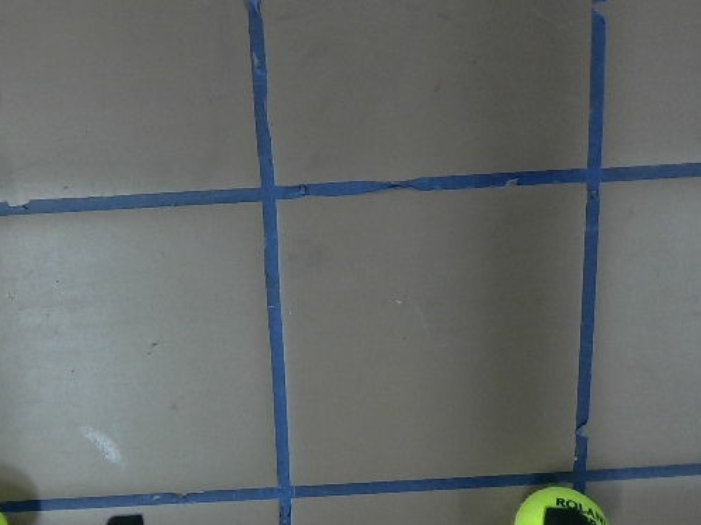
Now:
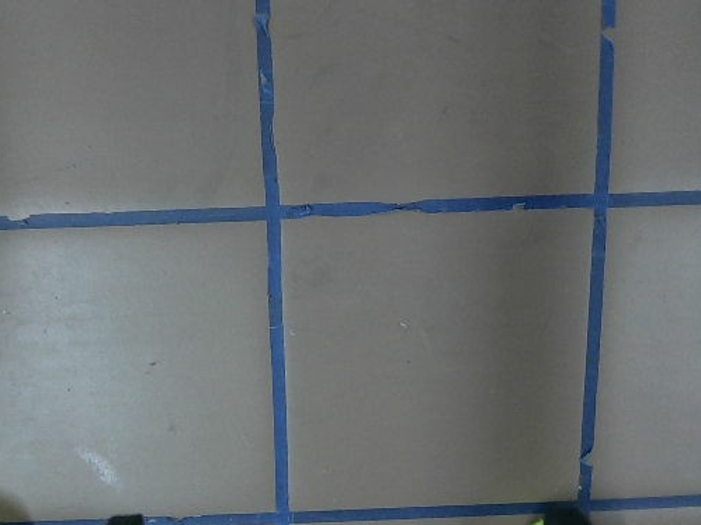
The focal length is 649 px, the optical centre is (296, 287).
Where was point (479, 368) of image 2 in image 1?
[475, 343]
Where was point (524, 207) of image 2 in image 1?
[517, 183]
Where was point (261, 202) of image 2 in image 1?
[257, 184]
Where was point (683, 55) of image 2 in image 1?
[674, 27]
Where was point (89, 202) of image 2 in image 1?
[87, 187]
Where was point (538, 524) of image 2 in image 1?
[535, 495]
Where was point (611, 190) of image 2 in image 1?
[604, 164]
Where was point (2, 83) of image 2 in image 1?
out of view
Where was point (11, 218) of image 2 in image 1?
[11, 204]
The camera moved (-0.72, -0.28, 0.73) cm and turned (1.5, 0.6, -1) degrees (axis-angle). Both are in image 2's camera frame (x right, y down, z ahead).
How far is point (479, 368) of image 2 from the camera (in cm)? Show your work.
Same point in image 1: (475, 343)
Lens distortion: small
With the camera's turn undone = (475, 343) rotated by (-1.5, -0.6, 1) degrees = (467, 363)
Shift in x = 467 - 479 = -12 px
Pixels from centre = 467 - 296 = 171 px
Depth = (focal length * move right - pixels from centre * move ahead) / shift = (649 * (-0.72) - 171 * 0.73) / (-12) = (-467.28 - 124.83) / (-12) = -592.11 / (-12) = 49.3 cm
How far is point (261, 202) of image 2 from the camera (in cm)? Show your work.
Same point in image 1: (257, 184)
Lens distortion: small
With the camera's turn undone = (257, 184) rotated by (-1.5, -0.6, 1) degrees = (252, 201)
Shift in x = 252 - 261 = -9 px, too small to triangulate
Depth by eye ≈ 46.5 cm
